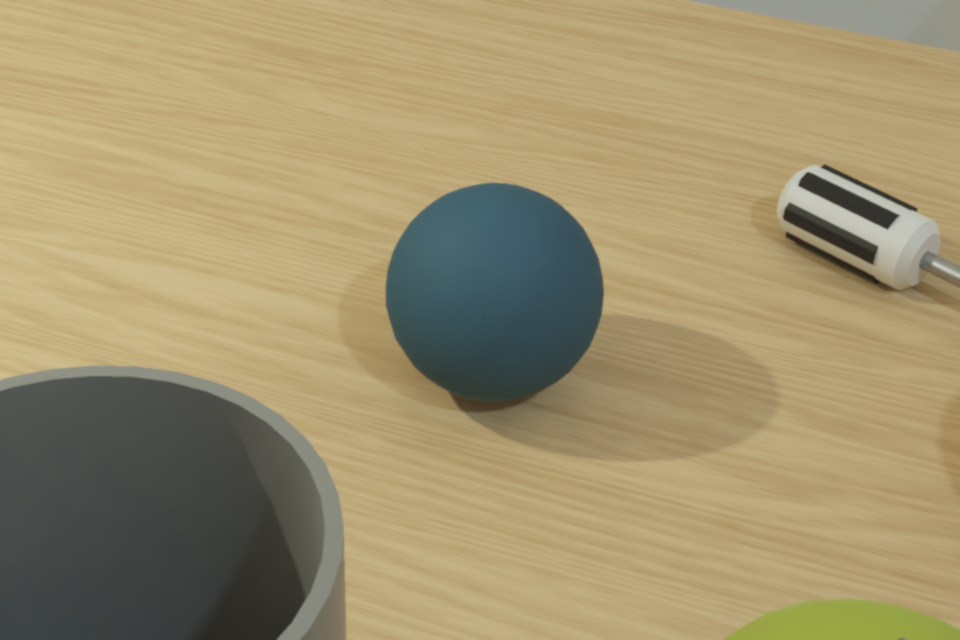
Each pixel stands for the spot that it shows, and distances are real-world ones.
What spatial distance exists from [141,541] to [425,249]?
12.8 centimetres

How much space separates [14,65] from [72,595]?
31.0 cm

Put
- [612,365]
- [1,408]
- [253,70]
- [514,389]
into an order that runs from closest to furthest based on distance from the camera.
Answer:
[1,408], [514,389], [612,365], [253,70]

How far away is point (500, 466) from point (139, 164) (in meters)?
0.182

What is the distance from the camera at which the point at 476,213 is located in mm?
425

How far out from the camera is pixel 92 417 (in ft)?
1.002

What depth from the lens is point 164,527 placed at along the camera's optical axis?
322mm

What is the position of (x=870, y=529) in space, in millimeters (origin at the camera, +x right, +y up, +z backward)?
(98, -53, -421)

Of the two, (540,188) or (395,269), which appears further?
(540,188)

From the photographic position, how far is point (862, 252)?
49.3 centimetres

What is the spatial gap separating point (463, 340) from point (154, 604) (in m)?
0.117

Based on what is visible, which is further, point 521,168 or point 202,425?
point 521,168

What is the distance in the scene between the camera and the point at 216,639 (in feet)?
1.110

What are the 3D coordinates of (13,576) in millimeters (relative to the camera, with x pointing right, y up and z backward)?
(-90, -49, -321)

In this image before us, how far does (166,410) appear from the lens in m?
0.303

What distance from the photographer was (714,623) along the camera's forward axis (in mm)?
394

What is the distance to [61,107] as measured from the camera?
571mm
